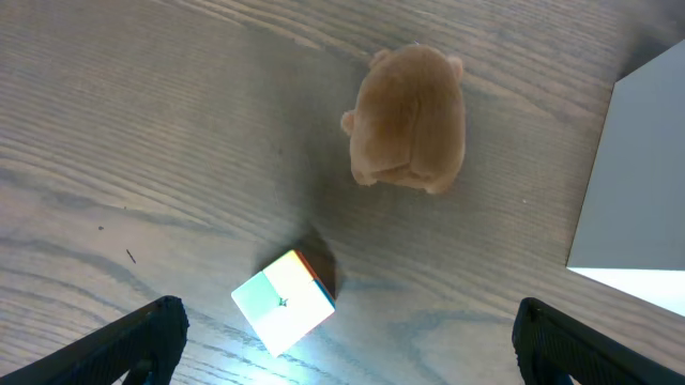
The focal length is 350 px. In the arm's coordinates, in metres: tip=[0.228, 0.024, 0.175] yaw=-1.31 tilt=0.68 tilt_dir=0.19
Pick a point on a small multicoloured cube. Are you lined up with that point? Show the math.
Small multicoloured cube: pixel (285, 302)
Spot straight below the gripper: (330, 286)
Error right in the image ≈ -0.030 m
Error up in the image ≈ -0.008 m
Image right, in the arm's axes = (cos(yaw), sin(yaw)) = (cos(-1.31), sin(-1.31)) = (0.258, -0.966)
Image up, in the arm's axes = (-sin(yaw), cos(yaw)) = (0.966, 0.258)
Move = error right · image right + error up · image up = -0.030 · (0.258, -0.966) + (-0.008) · (0.966, 0.258) = (-0.015, 0.027) m
Goal = tip + move = (0.228, 0.024) + (-0.015, 0.027) = (0.213, 0.051) m
Length of the move = √((-0.015)² + 0.027²) = 0.031 m
Lined up (within 0.02 m)? 0.031 ≥ 0.02, so no
